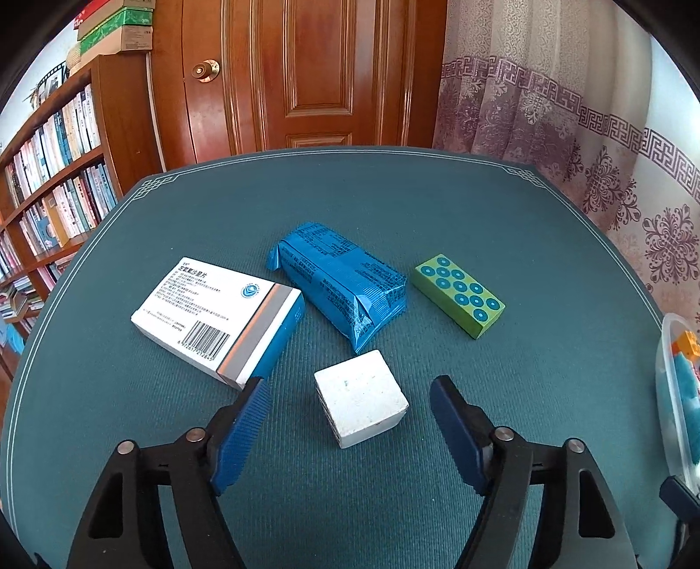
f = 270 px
**Along the viewing direction, how far away is the blue foil packet near (341, 280)? (in centimetres)**
14.9

**Depth of the white medicine box near (219, 320) from the viewer? (in centimetres)**
13.4

**Please tell me the depth of the white cube near (361, 402) as seen from the camera. (in centimetres)**
10.0

**Which is the more distant of pixel (295, 166) and the green studded brick near (460, 296)?**
pixel (295, 166)

**Which one's nearer, pixel (328, 407) or pixel (530, 203)?**
pixel (328, 407)

**Camera distance of pixel (492, 299)? (in centimetres)**
15.7

**Pixel (575, 256) — depth? (in centimetres)**
22.3

